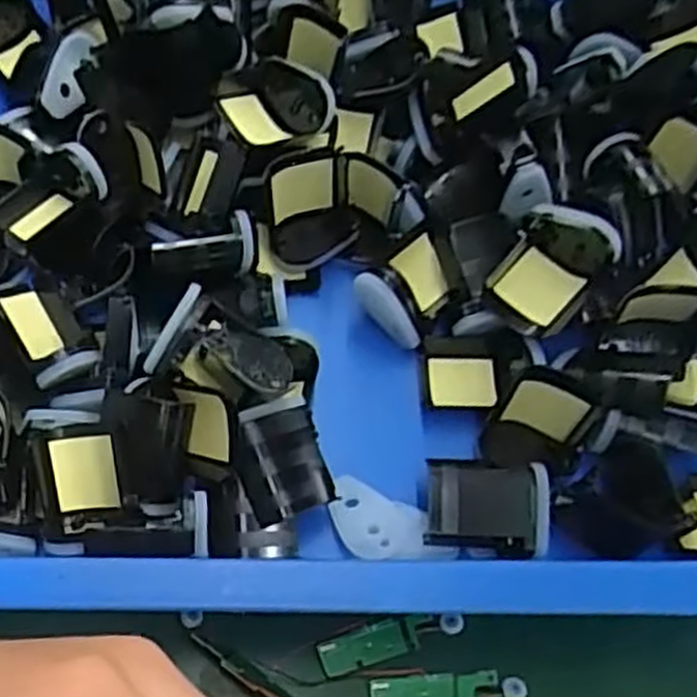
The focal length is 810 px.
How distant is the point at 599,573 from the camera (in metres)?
0.27

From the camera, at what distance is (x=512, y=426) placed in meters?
0.33

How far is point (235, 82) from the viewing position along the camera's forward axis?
34.7 cm

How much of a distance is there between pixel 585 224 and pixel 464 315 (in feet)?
0.17

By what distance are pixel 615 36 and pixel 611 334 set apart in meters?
0.14

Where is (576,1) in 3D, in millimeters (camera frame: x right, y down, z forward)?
(91, -141, 425)

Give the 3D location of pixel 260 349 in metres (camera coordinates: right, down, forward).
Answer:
(-0.034, 0.003, 0.306)

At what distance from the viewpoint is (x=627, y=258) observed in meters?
0.34

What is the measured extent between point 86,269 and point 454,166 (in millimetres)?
161

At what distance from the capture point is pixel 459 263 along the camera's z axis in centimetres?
34.4

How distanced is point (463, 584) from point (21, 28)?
1.084 ft

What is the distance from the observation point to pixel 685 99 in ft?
1.28

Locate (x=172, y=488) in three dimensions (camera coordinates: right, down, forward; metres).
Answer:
(-0.063, 0.050, 0.279)

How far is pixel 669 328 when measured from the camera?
348 mm

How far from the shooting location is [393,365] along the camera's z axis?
1.142 feet

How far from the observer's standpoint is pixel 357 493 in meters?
0.30
